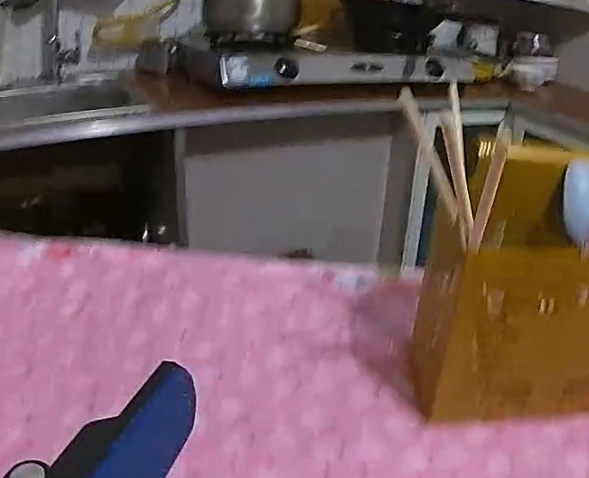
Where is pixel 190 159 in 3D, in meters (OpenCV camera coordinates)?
(-0.215, -0.158, 1.057)

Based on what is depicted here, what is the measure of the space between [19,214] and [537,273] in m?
0.984

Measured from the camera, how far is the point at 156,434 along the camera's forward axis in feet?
0.322

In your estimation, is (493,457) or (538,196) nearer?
(493,457)

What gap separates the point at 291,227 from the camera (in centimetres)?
127.1

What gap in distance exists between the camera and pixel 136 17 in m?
1.320

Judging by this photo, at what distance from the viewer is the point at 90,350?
363 mm

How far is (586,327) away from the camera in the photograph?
28.0 cm

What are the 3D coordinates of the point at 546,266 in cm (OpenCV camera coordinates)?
(13.4, 1.6, 26.2)

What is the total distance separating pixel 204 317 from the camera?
409 millimetres

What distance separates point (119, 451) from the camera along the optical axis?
0.084m

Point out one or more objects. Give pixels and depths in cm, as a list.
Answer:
- sink (32,105): 102.5 cm
- pot (255,2): 111.3 cm
- yellow perforated utensil holder (543,328): 28.0 cm
- pink flowered tablecloth (238,375): 35.4 cm

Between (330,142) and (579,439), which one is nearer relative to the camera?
(579,439)

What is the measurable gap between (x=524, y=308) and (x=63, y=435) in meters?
0.284

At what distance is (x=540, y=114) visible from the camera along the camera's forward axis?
4.106 feet

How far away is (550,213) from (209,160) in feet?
2.780

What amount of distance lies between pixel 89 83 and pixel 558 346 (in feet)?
4.012

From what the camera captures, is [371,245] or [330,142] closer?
[330,142]
